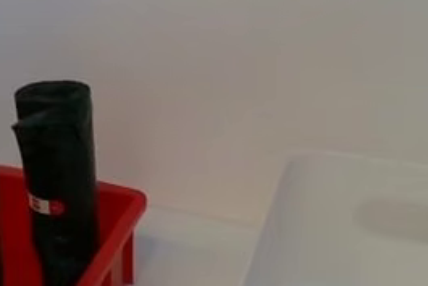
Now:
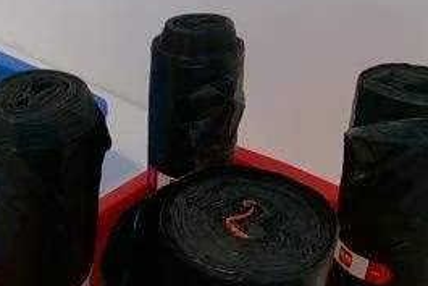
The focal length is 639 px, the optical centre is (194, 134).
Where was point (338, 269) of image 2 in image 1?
[33, 212]
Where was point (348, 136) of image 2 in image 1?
[14, 127]
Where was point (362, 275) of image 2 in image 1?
[47, 211]
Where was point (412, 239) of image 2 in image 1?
[68, 181]
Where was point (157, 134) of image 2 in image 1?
out of view
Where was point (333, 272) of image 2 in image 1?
[32, 216]
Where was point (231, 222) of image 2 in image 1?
out of view
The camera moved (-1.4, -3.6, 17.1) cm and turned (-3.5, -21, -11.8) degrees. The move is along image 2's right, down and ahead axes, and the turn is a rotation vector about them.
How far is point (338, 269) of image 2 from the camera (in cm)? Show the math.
Same point in image 1: (33, 212)
Lens distortion: small
Corrected for the turn = (33, 212) rotated by (3.5, 21, 11.8) degrees = (261, 161)
Parallax in y = 161 - 269 = -108 px
Pixels from centre = 161 - 134 = 27 px
Depth = (focal length · move down - pixels from centre · move ahead) / parallax = (639 · (-3.6) - 27 · 17.1) / (-108) = (-2300.4 - 461.7) / (-108) = -2762.1 / (-108) = 25.6 cm
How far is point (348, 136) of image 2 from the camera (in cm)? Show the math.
Same point in image 1: (14, 127)
Lens distortion: small
Corrected for the turn = (14, 127) rotated by (3.5, 21, 11.8) degrees = (260, 77)
Parallax in x = 260 - 348 = -88 px
Pixels from centre = 260 - 194 = 66 px
Depth = (focal length · move right - pixels from centre · move ahead) / parallax = (639 · (-1.4) - 66 · 17.1) / (-88) = (-894.6 - 1128.6) / (-88) = -2023.2 / (-88) = 23.0 cm
